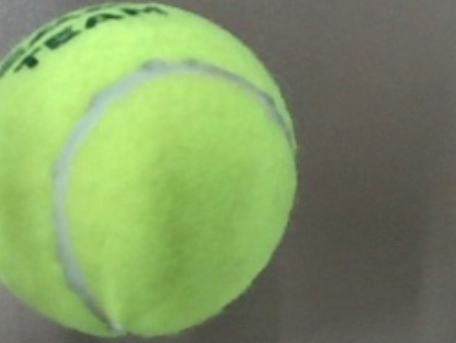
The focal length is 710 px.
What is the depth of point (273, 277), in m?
0.172
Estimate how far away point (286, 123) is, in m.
0.130
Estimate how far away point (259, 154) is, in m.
0.121
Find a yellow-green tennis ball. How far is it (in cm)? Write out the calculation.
Pixel: (130, 149)
Edges: (129, 4), (129, 332)
Size in pixels = 332 − 4 = 328 px
Actual size ≈ 5.7 cm
Distance from the camera = focal length × actual size / size in pixels = 710 × 5.7 / 328 = 12.3 cm
